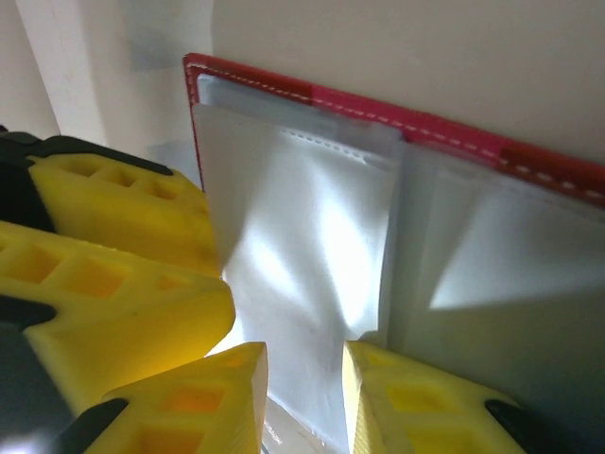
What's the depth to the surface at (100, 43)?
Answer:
Roughly 21.0 cm from the viewpoint.
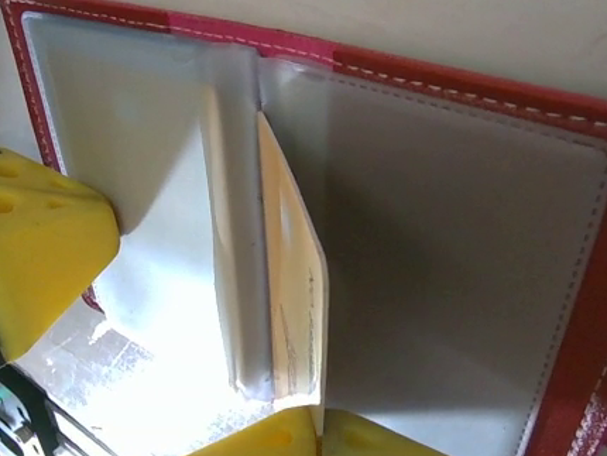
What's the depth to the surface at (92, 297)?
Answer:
Roughly 19.2 cm from the viewpoint.
